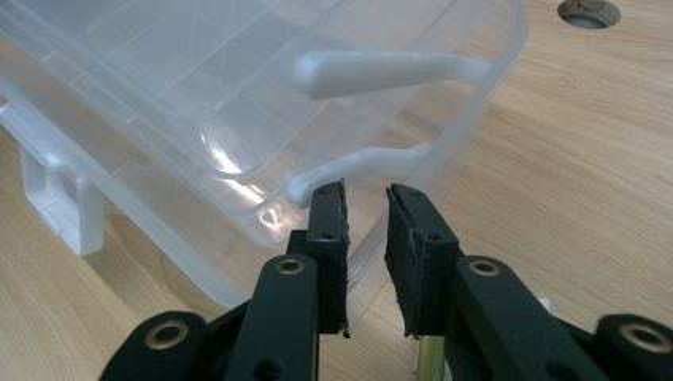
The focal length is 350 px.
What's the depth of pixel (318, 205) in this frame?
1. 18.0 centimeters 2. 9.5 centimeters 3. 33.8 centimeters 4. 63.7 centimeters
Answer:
2.
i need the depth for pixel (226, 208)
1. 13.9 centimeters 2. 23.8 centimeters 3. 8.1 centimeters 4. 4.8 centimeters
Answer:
2.
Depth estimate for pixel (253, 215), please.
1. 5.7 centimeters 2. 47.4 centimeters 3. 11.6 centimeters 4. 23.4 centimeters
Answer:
4.
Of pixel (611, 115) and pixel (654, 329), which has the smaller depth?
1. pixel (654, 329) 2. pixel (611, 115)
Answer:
1.
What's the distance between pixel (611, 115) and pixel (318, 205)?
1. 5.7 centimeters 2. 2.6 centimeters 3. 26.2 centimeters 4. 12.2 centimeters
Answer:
3.
